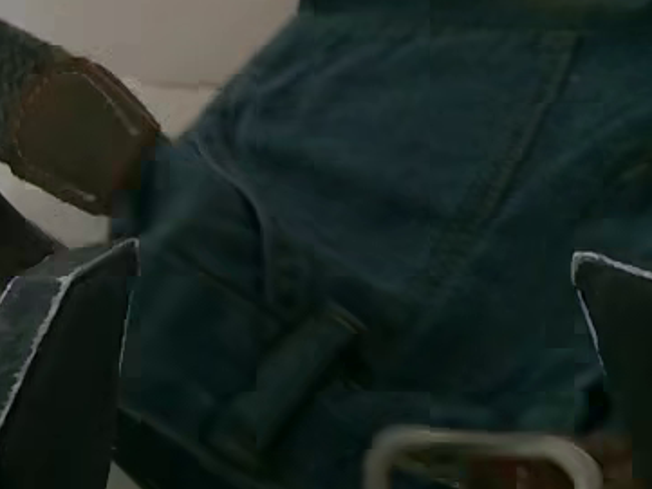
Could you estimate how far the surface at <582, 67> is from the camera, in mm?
289 mm.
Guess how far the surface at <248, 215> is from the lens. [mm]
234 mm.
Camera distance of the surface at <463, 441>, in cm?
14.7 cm.
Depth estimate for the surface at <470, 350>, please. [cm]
20.3 cm.
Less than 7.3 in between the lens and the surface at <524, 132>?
No.
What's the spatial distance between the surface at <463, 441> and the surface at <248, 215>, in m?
0.114 m.
